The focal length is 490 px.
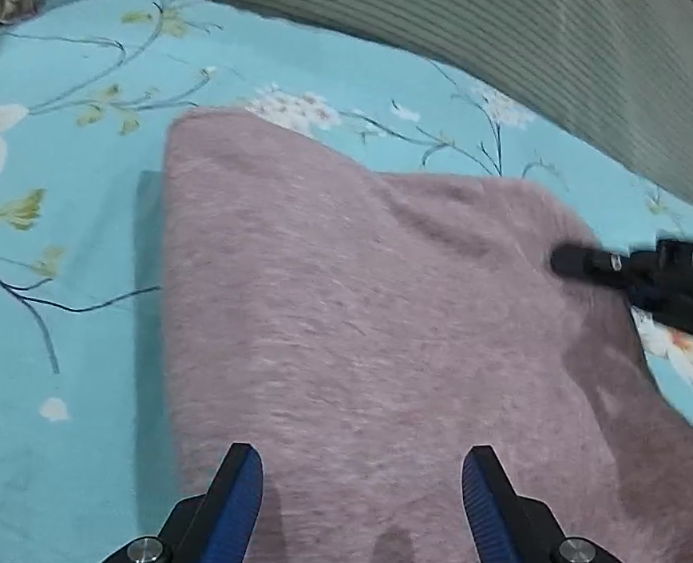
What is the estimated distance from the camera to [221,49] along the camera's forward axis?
0.379m

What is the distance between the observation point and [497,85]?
50.2 cm

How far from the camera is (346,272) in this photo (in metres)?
0.209

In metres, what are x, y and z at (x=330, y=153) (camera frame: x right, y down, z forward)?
(-0.009, -0.072, 0.272)

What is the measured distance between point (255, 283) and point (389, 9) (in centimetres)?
39.1

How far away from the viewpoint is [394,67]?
0.449 metres

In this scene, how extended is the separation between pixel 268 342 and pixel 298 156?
122mm

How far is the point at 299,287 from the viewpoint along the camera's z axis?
0.630 ft

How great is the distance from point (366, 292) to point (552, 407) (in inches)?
3.71

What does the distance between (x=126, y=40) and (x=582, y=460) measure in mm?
432

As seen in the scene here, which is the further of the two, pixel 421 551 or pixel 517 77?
pixel 517 77

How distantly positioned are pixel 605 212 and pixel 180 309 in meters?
0.439

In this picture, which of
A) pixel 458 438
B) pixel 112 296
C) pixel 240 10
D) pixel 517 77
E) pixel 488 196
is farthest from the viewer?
pixel 517 77

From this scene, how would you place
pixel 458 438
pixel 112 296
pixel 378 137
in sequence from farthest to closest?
pixel 378 137, pixel 112 296, pixel 458 438

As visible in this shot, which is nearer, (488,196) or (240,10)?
(488,196)

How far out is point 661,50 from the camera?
0.466 m

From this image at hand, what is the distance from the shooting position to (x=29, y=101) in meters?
0.280

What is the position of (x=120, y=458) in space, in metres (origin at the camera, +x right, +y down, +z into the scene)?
(-0.085, 0.064, 0.162)

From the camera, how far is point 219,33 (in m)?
0.395

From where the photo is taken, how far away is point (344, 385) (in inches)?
6.65

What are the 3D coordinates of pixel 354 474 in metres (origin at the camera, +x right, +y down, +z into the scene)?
(0.002, 0.060, 0.146)

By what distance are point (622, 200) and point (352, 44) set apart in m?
0.332
